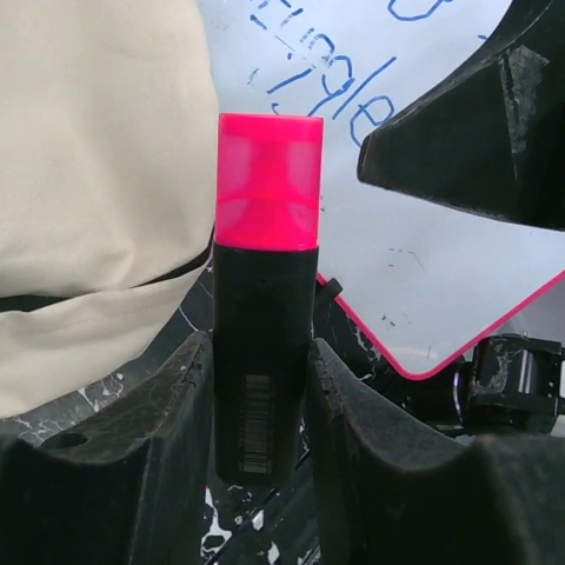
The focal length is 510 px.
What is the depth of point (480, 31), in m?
0.365
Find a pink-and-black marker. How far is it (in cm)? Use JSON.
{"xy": [267, 144], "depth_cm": 11.9}
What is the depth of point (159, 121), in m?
0.286
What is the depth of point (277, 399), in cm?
13.6
